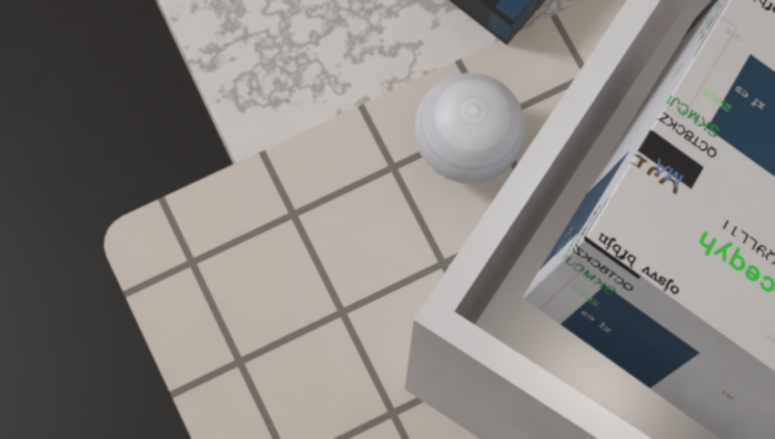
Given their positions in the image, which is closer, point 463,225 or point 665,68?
point 665,68

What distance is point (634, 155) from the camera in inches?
25.50

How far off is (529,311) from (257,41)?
207 millimetres

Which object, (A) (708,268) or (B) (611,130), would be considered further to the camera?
(B) (611,130)

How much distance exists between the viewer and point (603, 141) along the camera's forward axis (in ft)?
2.867

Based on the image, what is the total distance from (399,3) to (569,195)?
0.141m

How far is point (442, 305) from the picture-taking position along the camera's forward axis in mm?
678

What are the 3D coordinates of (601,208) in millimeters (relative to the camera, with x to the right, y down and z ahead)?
(82, -4, 633)

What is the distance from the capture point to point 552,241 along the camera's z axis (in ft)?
2.817

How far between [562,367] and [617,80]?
162 mm

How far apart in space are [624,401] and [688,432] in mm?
35

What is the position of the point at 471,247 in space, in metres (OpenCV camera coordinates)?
(0.035, 0.012, 0.685)

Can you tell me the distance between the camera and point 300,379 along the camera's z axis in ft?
2.759

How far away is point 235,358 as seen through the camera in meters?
0.843

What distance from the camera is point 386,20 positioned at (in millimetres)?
895

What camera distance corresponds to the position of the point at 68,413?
1701 millimetres

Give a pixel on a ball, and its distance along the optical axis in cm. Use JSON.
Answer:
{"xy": [470, 128], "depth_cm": 82.0}

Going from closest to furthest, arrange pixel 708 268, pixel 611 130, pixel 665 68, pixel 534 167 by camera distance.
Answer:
pixel 708 268 → pixel 534 167 → pixel 665 68 → pixel 611 130
